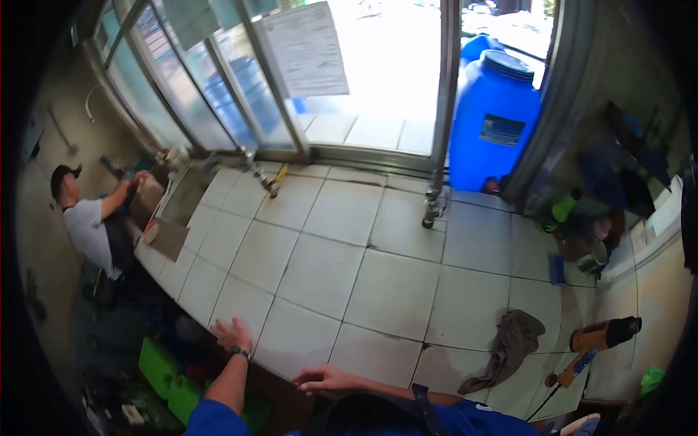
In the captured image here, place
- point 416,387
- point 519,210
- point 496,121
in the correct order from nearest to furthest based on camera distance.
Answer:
point 416,387
point 496,121
point 519,210

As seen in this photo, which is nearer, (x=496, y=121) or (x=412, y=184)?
(x=496, y=121)

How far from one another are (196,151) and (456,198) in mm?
1263

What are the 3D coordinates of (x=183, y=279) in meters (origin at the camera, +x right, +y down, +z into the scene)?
(-0.665, 0.238, 0.625)

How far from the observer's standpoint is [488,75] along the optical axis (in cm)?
32.7

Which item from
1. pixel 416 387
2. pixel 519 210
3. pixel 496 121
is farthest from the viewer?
pixel 519 210

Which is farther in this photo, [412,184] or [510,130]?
[412,184]

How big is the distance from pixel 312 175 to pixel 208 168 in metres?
0.602

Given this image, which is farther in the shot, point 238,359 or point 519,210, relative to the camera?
point 519,210

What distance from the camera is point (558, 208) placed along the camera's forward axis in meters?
0.414

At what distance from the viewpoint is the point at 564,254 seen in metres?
0.457

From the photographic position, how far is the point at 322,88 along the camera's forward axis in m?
0.528

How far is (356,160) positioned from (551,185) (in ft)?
2.068

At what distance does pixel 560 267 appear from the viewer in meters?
0.442

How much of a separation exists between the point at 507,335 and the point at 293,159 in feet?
2.801

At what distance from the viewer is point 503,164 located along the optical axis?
0.491 m

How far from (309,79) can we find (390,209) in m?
0.433

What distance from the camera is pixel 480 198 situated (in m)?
0.595

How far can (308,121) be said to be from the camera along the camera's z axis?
2000mm

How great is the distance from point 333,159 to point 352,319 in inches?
21.79

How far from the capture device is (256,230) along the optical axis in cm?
67.7

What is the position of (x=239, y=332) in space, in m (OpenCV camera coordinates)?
(-0.335, 0.321, 0.493)

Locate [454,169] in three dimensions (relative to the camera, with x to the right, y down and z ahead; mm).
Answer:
(277, -137, 598)
